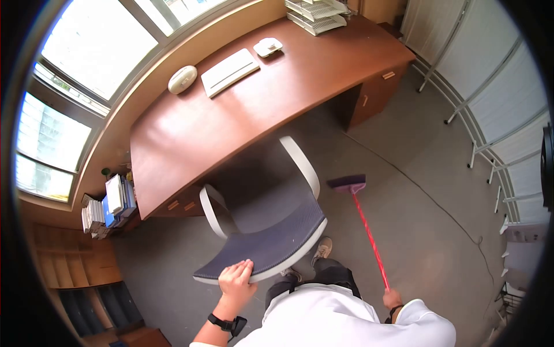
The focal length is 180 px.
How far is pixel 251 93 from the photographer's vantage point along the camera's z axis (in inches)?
32.53

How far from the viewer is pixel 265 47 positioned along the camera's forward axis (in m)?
0.813

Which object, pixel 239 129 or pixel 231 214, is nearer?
pixel 239 129

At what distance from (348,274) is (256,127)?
2.497ft

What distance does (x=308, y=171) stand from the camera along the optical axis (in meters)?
0.752

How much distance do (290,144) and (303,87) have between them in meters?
0.285

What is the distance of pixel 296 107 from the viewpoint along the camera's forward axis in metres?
0.772

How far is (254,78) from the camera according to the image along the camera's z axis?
842 millimetres

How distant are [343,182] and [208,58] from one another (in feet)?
4.557

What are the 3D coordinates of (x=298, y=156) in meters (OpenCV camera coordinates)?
(0.054, -0.048, 0.767)

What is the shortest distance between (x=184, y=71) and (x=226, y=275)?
107.3 cm

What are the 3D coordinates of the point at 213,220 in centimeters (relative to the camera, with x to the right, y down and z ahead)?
(-34.9, 25.4, 77.6)

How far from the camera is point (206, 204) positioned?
79.5 centimetres

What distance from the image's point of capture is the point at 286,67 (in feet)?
2.727

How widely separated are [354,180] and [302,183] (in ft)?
2.652

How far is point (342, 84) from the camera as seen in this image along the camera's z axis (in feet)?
2.422

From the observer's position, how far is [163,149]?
2.760 feet

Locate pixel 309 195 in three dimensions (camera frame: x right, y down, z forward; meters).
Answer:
(0.102, 0.120, 0.738)

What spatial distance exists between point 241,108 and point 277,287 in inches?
33.78
